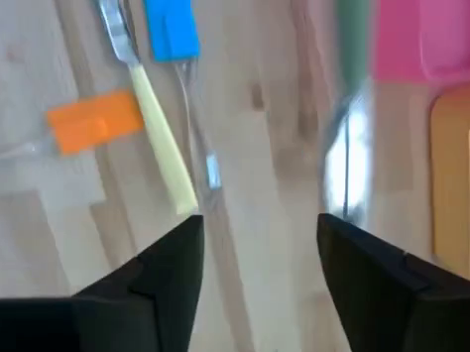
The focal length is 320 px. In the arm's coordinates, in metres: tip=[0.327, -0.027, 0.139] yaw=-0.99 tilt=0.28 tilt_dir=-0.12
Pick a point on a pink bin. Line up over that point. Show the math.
Pink bin: pixel (448, 41)
Spot straight below the gripper: (215, 173)
Gap right in the picture ≈ 0.205 m
Gap up in the picture ≈ 0.110 m
Picture right, in the arm's axes = (cos(yaw), sin(yaw)) = (cos(-0.99), sin(-0.99)) = (0.549, -0.836)
Picture up, in the arm's axes = (-sin(yaw), cos(yaw)) = (0.836, 0.549)
Move = gap right × picture right + gap up × picture up = 0.205 × (0.549, -0.836) + 0.110 × (0.836, 0.549) = (0.205, -0.111) m
New position = tip + move = (0.327, -0.027) + (0.205, -0.111) = (0.532, -0.138) m
Distance to move = √(0.205² + (-0.111)²) = 0.233 m
Lined up to begin with (within 0.02 m)? 0.233 ≥ 0.02, so no
